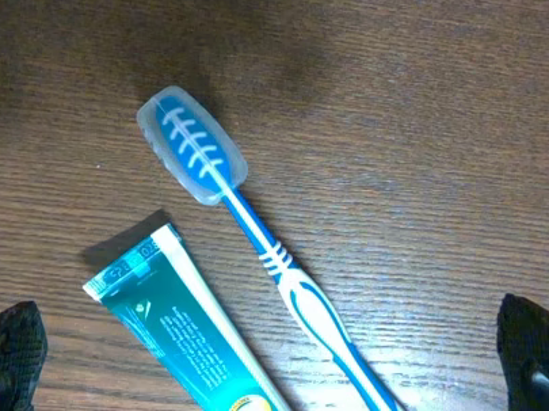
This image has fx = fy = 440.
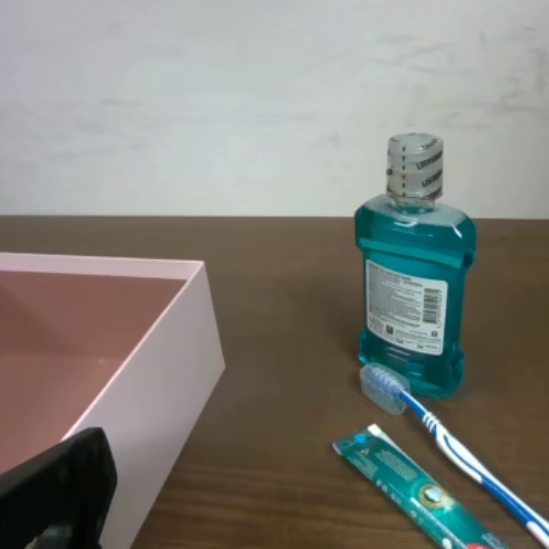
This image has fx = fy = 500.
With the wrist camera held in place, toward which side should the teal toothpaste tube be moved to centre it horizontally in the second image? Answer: Left.
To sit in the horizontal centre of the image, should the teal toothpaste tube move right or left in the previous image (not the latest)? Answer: Right.
